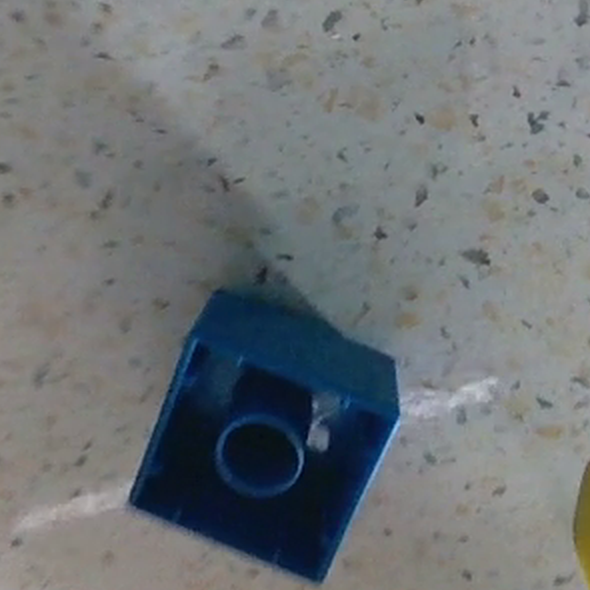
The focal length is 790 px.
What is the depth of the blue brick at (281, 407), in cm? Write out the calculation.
Actual size ≈ 3.8 cm
Endpoints: (224, 545), (318, 318)
Size in the image = √((318 - 224)² + (545 - 318)²) = 246 px
Distance = focal length × actual size / size in the image = 790 × 3.8 / 246 = 12.2 cm
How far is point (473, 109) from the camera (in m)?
0.120
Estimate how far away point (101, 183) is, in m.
0.132
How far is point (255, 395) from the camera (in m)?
0.119
